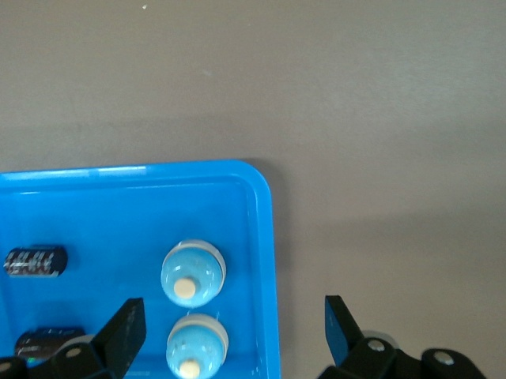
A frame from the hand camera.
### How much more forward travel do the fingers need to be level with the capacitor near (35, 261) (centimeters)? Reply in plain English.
To be level with the capacitor near (35, 261), the gripper must still advance 13.4 cm.

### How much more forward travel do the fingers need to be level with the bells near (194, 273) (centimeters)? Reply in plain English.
To be level with the bells near (194, 273), the gripper must still advance 11.7 cm.

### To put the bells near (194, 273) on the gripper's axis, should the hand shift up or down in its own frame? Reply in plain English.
To aim directly at the bells near (194, 273), the end effector must shift, in its own frame, down.

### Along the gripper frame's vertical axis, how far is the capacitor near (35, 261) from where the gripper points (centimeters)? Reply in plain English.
The up/down offset of the capacitor near (35, 261) from the tool axis, in the end effector's frame, is 2.6 cm down.

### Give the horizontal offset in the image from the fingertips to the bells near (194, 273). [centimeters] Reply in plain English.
The lateral offset of the bells near (194, 273) from the gripper fingertips is 4.4 cm to the left.

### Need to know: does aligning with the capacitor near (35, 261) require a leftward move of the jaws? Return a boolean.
true

